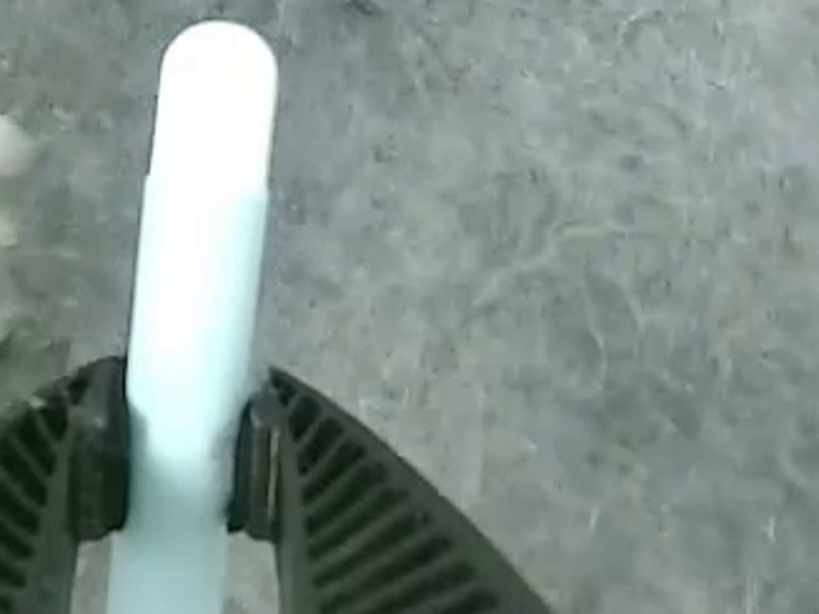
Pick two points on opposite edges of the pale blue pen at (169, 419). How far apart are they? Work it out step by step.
Real size ≈ 1.2 cm
Edge pixels: (130, 416), (237, 425)
Size in pixels = sqrt((237 - 130)^2 + (425 - 416)^2) = 107 px
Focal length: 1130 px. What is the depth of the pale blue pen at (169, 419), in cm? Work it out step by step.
Depth = focal length * real size / size in pixels = 1130 * 1.2 / 107 = 12.7 cm
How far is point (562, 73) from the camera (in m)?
0.291
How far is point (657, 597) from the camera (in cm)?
27.6
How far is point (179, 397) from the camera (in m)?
0.128
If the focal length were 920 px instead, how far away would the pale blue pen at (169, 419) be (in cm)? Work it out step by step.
Depth = focal length * real size / size in pixels = 920 * 1.2 / 107 = 10.3 cm
